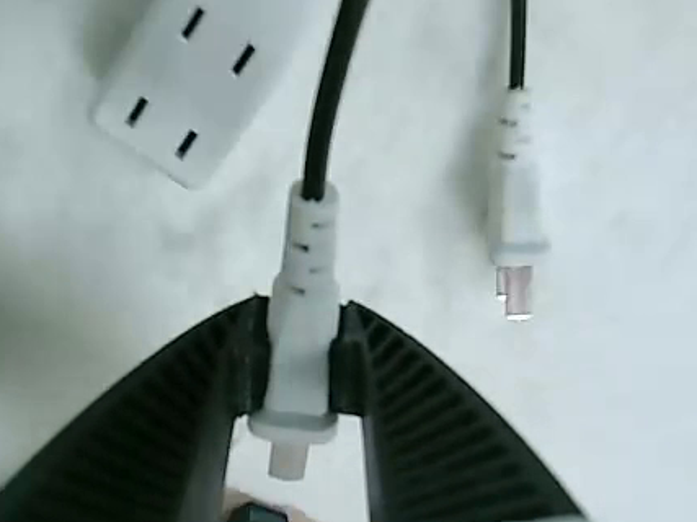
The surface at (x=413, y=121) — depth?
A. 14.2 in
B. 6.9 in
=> B. 6.9 in
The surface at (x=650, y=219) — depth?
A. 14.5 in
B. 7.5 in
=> B. 7.5 in
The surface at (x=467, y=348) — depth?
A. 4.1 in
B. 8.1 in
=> B. 8.1 in
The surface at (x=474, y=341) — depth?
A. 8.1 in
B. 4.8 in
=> A. 8.1 in
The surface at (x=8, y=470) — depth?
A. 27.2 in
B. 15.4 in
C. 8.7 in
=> C. 8.7 in
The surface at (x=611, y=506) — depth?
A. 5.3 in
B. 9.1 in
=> B. 9.1 in
